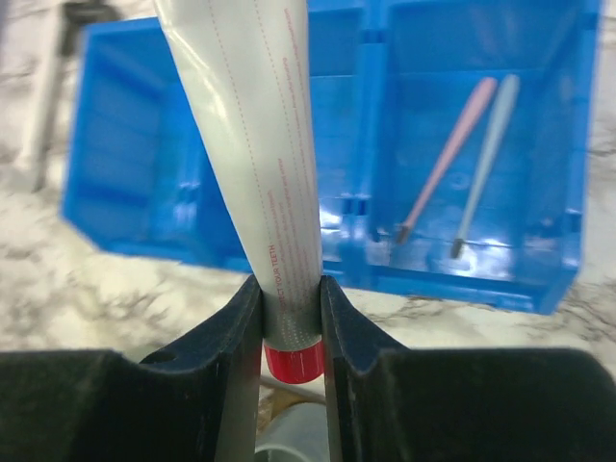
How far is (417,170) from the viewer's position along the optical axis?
15.06 inches

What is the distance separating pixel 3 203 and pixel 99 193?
11.38 inches

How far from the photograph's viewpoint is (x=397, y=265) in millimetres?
381

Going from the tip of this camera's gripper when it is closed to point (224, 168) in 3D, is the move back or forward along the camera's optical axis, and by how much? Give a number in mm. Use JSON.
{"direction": "back", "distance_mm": 41}

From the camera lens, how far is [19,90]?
58.0 centimetres

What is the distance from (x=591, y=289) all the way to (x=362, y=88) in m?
0.267

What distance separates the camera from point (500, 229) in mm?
352

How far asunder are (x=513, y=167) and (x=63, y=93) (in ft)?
1.994

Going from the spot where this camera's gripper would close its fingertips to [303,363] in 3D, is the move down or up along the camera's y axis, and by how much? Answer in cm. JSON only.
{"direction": "down", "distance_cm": 3.0}

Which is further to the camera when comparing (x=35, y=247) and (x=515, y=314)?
(x=35, y=247)

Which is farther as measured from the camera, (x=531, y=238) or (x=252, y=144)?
(x=531, y=238)

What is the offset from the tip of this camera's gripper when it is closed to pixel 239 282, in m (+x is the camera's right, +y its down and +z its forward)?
(-0.077, 0.037, 0.288)

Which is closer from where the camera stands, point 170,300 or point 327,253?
point 327,253

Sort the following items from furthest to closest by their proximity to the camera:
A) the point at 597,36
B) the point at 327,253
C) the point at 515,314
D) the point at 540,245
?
the point at 327,253, the point at 515,314, the point at 540,245, the point at 597,36

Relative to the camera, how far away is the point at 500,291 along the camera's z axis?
0.305 metres

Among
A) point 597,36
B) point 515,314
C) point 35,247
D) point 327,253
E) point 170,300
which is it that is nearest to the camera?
point 597,36

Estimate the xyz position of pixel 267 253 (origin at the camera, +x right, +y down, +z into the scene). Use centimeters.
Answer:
(-1.4, 0.6, 12.0)

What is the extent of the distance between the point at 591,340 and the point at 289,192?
0.348m

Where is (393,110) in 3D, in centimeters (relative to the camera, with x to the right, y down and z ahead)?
(7.6, -11.5, 34.9)

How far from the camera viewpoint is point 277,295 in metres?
0.127

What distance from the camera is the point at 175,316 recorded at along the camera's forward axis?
0.461m

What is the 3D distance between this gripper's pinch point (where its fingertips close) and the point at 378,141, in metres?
0.186

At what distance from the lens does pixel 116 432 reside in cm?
3.6

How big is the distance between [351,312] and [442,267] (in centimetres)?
29.0

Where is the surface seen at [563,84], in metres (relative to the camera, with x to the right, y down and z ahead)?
(0.187, -0.111, 0.277)

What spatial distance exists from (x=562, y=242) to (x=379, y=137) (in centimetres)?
14.9

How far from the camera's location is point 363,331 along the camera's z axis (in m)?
0.087
